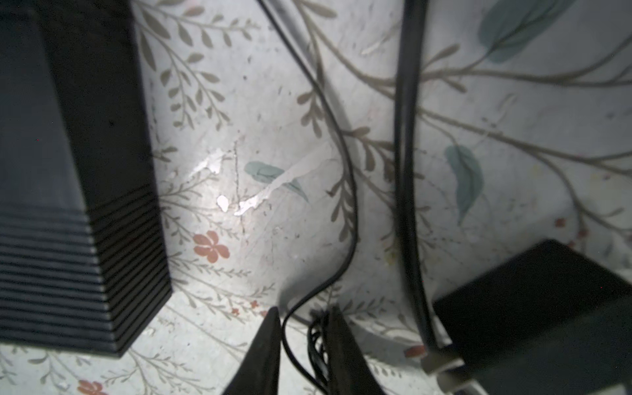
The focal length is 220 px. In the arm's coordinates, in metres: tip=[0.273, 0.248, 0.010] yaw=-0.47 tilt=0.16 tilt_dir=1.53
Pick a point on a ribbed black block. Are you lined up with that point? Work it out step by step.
Ribbed black block: at (86, 285)
Spot straight below the gripper: (302, 311)
Error right in the image ≈ -0.062 m
Error up in the image ≈ 0.034 m
Image right, in the arm's axes = (cos(yaw), sin(yaw)) = (cos(-0.47), sin(-0.47)) = (0.892, -0.453)
Image up, in the arm's axes = (-sin(yaw), cos(yaw)) = (0.453, 0.892)
Move = error right · image right + error up · image up = -0.062 · (0.892, -0.453) + 0.034 · (0.453, 0.892) = (-0.040, 0.058) m
Target = tip + move = (0.273, 0.248) + (-0.040, 0.058) = (0.233, 0.306) m
Distance to move = √((-0.040)² + 0.058²) = 0.070 m
Lined up (within 0.02 m)? 0.070 ≥ 0.02, so no
